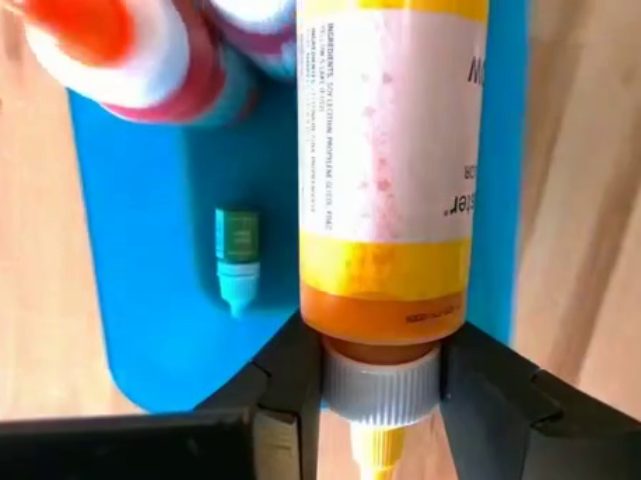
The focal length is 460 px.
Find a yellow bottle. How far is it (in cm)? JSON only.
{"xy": [388, 51], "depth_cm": 7.0}
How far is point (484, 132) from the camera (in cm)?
19.0
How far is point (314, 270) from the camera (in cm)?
8.6
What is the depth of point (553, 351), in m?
0.22
